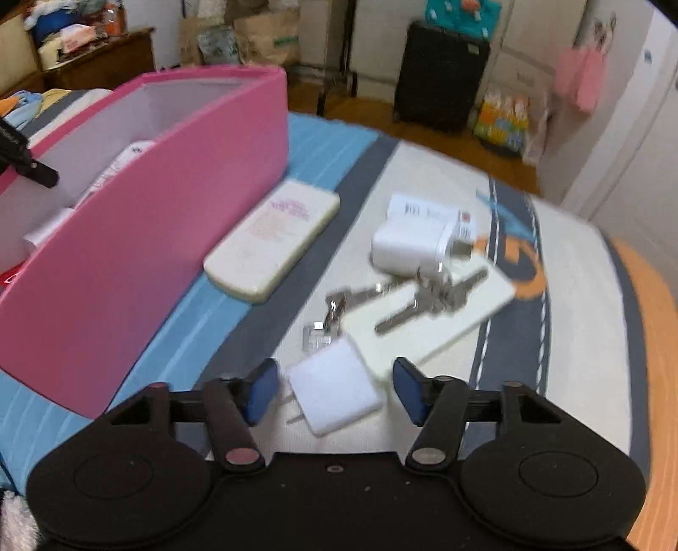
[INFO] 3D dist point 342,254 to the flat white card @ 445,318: 8.9 centimetres
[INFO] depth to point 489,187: 31.1 centimetres
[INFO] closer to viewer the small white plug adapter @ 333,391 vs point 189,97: the small white plug adapter @ 333,391
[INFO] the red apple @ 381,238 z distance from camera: not found
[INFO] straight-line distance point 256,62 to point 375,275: 147.7 centimetres
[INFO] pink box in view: yes
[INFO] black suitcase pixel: 440,76
